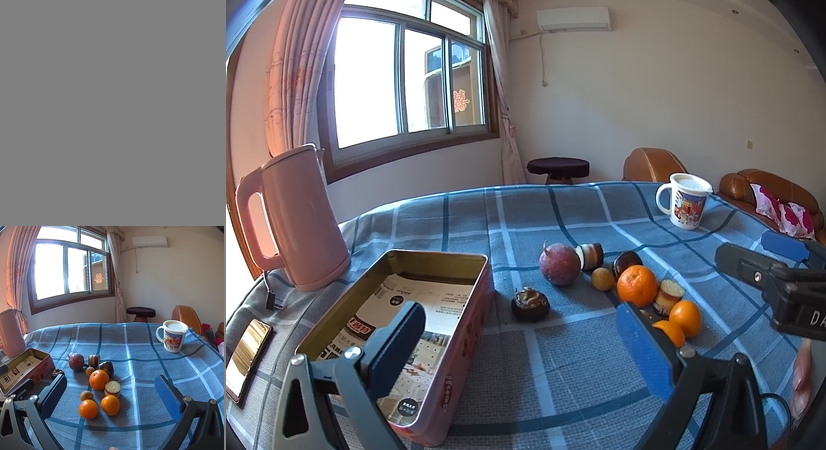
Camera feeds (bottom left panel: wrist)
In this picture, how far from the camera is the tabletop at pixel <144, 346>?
Its depth is about 39.3 centimeters.
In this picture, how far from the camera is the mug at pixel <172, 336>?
Its depth is about 31.6 centimeters.
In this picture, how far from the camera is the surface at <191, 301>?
Its depth is about 171.9 centimeters.
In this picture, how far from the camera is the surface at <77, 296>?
Its depth is about 156.2 centimeters.
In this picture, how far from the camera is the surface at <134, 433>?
Its depth is about 12.1 centimeters.
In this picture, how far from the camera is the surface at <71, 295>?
Its depth is about 145.5 centimeters.
